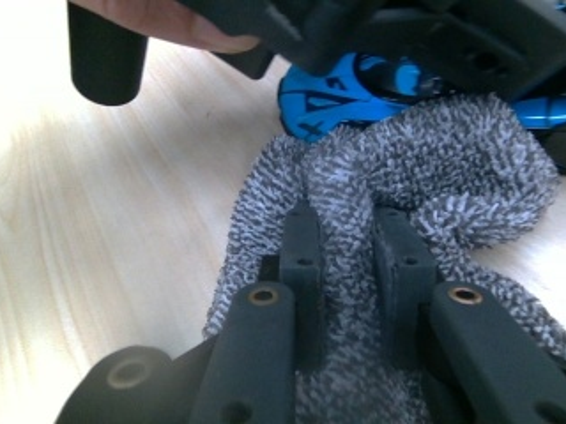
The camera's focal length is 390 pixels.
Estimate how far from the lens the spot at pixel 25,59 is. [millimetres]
254mm
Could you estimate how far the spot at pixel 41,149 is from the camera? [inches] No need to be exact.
8in
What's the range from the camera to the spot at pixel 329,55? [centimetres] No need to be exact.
6cm
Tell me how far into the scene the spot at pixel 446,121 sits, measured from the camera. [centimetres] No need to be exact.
8cm
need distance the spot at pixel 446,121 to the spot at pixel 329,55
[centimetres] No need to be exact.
3cm
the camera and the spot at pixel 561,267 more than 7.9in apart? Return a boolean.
false
